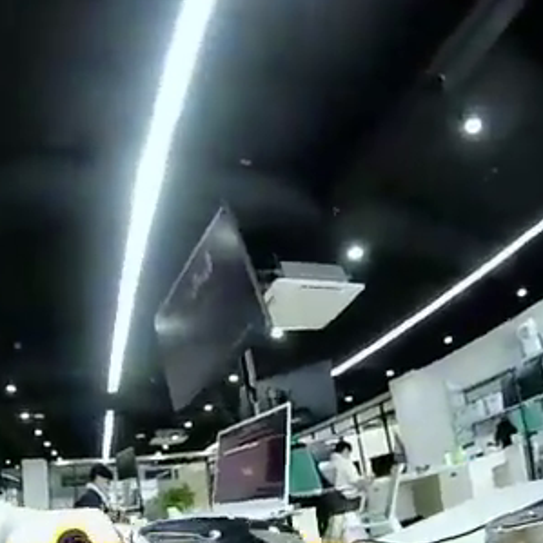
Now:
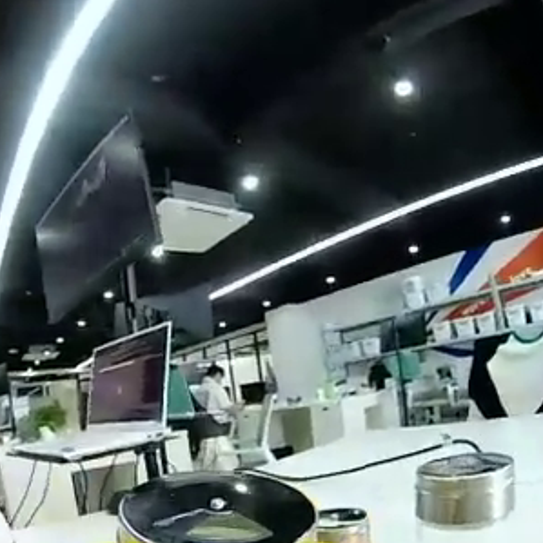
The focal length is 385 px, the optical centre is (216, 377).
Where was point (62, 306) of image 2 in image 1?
[186, 392]
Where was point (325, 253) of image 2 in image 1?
[440, 312]
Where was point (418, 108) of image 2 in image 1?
[492, 141]
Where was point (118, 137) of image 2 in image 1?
[218, 227]
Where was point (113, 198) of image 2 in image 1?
[221, 286]
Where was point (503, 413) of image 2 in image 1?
out of view
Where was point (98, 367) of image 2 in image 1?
[223, 450]
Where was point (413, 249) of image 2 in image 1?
[521, 292]
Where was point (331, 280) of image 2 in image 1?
[449, 340]
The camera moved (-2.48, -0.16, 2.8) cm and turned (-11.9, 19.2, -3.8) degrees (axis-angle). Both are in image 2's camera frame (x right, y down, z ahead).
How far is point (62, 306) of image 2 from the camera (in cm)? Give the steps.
In image 1: (186, 392)
Lens distortion: too large to triangulate
Depth ~ 102.5 cm
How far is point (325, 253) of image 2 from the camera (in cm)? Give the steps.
In image 1: (440, 312)
Lens distortion: too large to triangulate
Depth ~ 503.0 cm
